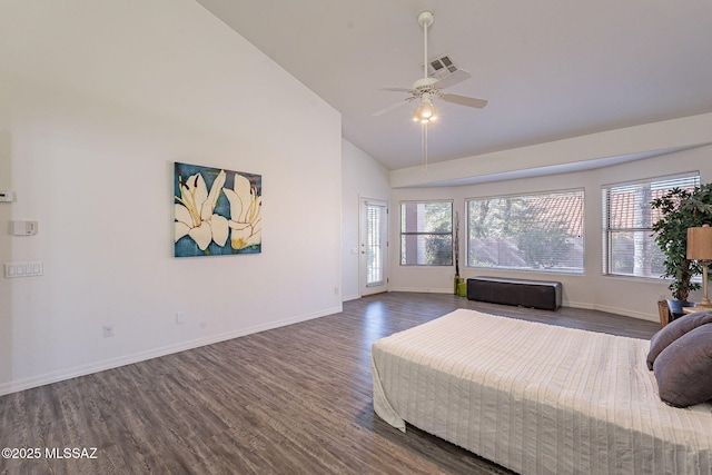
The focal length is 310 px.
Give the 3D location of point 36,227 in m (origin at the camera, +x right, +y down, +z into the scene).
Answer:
(-2.80, -0.09, 2.74)

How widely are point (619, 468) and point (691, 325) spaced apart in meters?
1.07

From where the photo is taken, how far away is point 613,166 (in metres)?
5.11

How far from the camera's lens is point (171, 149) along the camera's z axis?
3.52 meters

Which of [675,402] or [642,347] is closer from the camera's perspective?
[675,402]

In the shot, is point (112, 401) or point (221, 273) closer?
point (112, 401)

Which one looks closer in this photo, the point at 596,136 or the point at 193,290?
the point at 193,290

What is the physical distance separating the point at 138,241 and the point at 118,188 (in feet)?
1.86

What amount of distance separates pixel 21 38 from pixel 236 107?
6.27 ft

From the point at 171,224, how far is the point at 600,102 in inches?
213

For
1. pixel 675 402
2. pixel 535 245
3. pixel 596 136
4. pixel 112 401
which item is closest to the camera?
pixel 675 402

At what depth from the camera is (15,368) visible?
2662 mm

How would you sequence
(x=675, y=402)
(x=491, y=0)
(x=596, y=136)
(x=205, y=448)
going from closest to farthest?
(x=675, y=402), (x=205, y=448), (x=491, y=0), (x=596, y=136)

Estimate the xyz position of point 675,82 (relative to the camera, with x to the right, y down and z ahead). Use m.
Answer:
(3.56, -1.72, 3.48)

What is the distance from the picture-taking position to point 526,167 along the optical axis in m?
5.37

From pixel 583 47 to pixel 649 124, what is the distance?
1907 mm

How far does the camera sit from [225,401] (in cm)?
249

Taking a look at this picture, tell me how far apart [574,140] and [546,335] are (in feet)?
12.3

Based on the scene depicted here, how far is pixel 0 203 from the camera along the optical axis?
262 cm

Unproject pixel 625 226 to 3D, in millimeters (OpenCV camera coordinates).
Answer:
(4369, -180, 5074)

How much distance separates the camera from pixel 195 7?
147 inches

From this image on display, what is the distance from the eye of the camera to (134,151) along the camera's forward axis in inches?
128

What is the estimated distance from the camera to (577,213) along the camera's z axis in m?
5.67
